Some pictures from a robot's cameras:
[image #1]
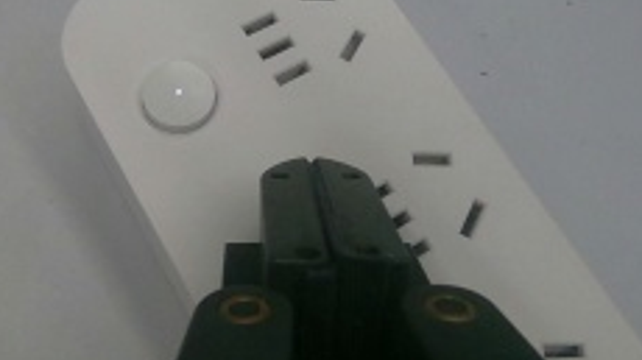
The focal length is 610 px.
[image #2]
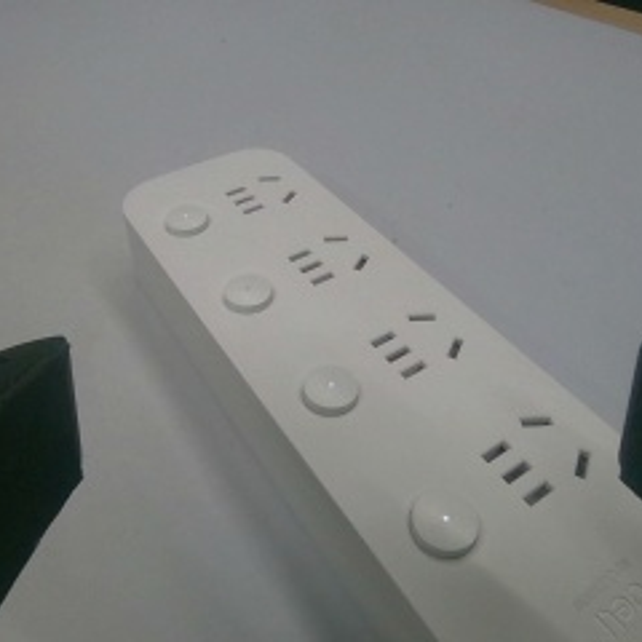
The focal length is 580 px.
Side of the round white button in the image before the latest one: left.
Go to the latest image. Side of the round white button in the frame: right.
